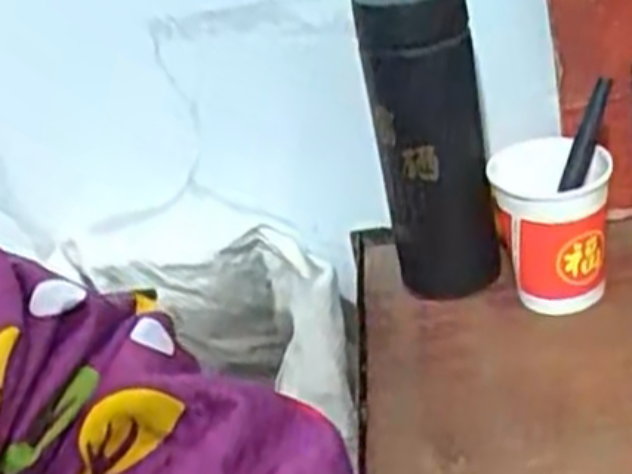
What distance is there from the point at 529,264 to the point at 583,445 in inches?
4.89

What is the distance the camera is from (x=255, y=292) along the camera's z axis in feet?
2.228

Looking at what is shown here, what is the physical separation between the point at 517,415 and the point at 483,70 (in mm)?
247

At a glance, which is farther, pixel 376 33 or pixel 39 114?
pixel 39 114

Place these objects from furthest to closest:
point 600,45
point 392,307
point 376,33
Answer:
point 600,45 → point 392,307 → point 376,33

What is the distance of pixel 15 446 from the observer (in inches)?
12.01

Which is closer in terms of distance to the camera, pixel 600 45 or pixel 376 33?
pixel 376 33

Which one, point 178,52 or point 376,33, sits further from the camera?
point 178,52

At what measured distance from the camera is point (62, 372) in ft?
1.046

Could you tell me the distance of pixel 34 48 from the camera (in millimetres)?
667

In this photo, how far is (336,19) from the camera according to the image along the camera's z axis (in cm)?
59.8

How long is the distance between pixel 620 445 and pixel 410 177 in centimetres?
20.2

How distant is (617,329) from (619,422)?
0.310ft

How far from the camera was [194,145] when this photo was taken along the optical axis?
2.201 ft

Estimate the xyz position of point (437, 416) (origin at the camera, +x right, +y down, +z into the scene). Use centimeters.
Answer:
(6.2, 9.2, 51.4)

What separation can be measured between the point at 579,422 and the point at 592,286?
10.3cm

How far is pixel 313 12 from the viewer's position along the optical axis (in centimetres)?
62.3

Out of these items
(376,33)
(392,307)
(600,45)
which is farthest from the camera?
(600,45)

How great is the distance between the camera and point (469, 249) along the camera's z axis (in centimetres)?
60.6

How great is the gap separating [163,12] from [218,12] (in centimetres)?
3.3

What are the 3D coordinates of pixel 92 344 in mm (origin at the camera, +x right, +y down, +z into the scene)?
(-66, 33, 322)

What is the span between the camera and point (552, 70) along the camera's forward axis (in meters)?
0.631

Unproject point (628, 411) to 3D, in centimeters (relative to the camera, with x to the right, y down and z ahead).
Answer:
(15.8, 8.8, 49.7)
